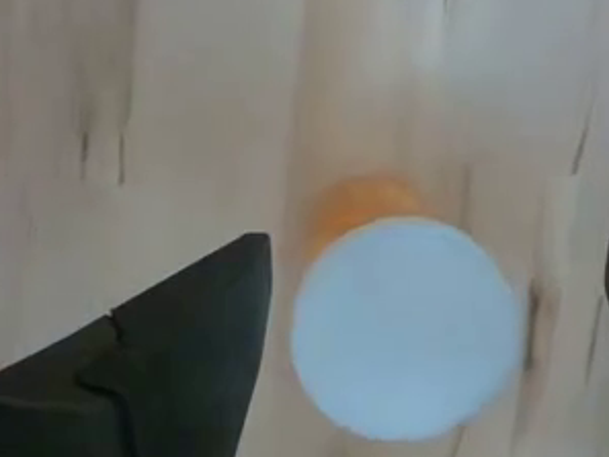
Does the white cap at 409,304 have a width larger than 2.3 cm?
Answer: yes
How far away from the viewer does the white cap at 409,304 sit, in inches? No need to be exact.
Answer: 5 in
